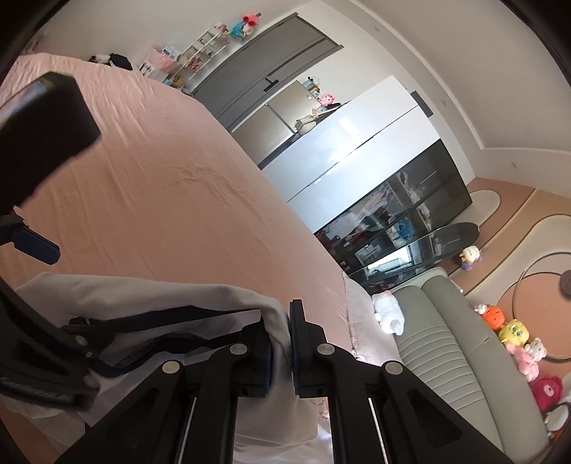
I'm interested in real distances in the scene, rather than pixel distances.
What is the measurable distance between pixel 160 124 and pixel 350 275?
205.3cm

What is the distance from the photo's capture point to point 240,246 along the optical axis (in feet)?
1.784

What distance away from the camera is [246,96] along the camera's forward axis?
211.0 cm

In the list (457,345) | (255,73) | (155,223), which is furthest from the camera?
(255,73)

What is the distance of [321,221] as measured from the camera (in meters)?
2.017

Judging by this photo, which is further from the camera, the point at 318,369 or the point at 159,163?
the point at 159,163

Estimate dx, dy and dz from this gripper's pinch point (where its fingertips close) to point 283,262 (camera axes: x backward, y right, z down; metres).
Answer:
(-0.567, -0.008, 0.009)

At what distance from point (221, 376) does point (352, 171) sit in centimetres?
198.6

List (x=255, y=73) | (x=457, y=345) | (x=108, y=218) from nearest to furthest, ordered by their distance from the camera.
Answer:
(x=108, y=218), (x=457, y=345), (x=255, y=73)

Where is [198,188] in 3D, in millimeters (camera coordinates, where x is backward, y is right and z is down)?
(-537, -230, -159)

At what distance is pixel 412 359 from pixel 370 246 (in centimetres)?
137.6

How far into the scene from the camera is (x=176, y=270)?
0.327 metres

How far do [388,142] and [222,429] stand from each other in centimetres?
211.8

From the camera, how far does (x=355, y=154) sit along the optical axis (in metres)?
1.747

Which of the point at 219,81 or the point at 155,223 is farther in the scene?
the point at 219,81

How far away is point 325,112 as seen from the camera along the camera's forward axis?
1.693 metres

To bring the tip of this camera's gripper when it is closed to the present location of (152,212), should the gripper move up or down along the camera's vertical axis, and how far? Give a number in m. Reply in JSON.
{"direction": "up", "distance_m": 0.103}

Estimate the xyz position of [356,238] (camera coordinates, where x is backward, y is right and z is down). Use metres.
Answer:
(-2.080, 0.695, -0.094)

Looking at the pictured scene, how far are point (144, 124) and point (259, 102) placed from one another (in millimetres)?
2121

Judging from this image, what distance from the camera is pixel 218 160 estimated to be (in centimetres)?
76.7

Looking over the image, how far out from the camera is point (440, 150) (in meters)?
1.592

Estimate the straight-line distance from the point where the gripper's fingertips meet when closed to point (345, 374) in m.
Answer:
0.070

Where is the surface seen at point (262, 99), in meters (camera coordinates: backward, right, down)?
(-2.103, -0.261, -1.714)

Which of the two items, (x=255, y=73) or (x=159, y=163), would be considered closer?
(x=159, y=163)

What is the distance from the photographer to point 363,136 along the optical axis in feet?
5.505

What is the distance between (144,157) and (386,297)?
1.263m

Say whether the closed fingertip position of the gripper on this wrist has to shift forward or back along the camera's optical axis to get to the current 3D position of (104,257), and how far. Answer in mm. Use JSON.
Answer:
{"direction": "forward", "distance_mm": 89}
